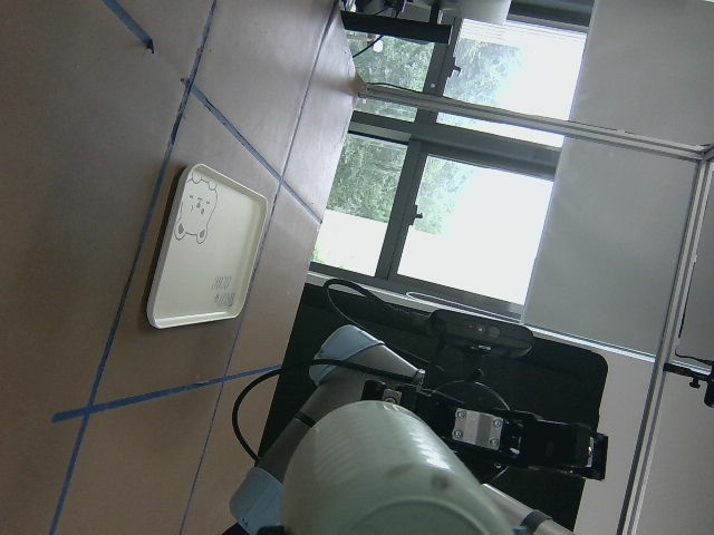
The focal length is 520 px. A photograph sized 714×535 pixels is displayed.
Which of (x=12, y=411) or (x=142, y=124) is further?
(x=142, y=124)

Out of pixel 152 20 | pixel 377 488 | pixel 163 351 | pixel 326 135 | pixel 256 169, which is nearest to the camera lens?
pixel 377 488

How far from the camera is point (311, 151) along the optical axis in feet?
3.812

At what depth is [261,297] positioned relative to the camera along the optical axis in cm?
107.0

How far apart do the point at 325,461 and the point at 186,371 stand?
0.697 m

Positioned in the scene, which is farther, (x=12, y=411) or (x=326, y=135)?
(x=326, y=135)

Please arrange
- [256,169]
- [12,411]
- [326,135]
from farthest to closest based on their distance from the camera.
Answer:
[326,135], [256,169], [12,411]

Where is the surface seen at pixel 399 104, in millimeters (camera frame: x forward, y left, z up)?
(1385, -113, 444)

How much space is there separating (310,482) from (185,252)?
597 mm

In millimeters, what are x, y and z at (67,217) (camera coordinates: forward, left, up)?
(477, 267, 49)

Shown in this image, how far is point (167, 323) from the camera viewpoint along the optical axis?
691 millimetres

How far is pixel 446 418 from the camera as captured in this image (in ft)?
1.226

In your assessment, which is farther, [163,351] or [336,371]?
[163,351]

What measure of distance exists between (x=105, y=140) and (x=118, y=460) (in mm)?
412

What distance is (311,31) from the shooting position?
3.220ft

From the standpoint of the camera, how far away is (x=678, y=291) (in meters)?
1.264

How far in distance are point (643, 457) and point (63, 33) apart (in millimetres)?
1397

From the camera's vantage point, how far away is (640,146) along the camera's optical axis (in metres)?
1.297

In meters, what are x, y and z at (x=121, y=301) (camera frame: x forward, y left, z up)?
(0.590, 0.269, -0.035)

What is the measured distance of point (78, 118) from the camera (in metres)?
0.460

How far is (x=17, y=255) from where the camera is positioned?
1.410 ft

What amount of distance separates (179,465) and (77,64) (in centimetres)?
65.5

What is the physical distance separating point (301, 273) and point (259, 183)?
0.457m
